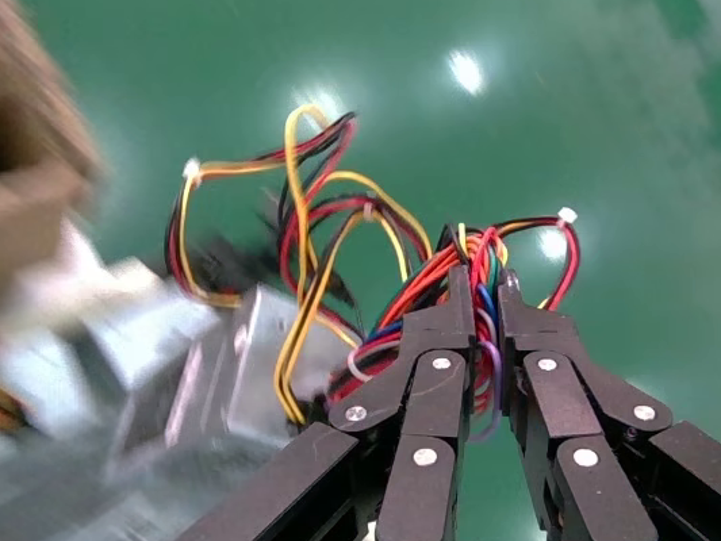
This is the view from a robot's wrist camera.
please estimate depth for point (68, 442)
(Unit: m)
0.426
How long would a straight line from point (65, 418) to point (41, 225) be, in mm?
142
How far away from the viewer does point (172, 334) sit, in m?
0.487
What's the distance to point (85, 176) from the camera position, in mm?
452
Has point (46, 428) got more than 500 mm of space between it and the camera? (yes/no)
No.
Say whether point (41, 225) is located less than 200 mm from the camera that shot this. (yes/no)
No.
